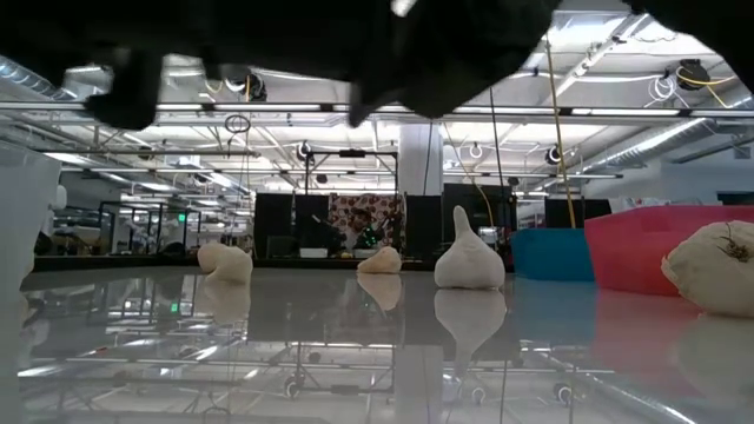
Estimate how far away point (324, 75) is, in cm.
17.9
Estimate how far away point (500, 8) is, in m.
0.159
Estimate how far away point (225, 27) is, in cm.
15.0
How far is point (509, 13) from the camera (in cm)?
16.1
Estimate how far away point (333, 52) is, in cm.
16.2
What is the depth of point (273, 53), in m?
0.161
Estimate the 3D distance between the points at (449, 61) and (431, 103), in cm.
3.5
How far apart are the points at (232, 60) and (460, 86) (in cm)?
10.4
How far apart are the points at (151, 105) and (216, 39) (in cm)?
8.7
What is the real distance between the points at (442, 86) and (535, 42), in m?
0.047
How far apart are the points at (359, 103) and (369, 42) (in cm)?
2.4
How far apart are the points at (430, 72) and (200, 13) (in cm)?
9.9
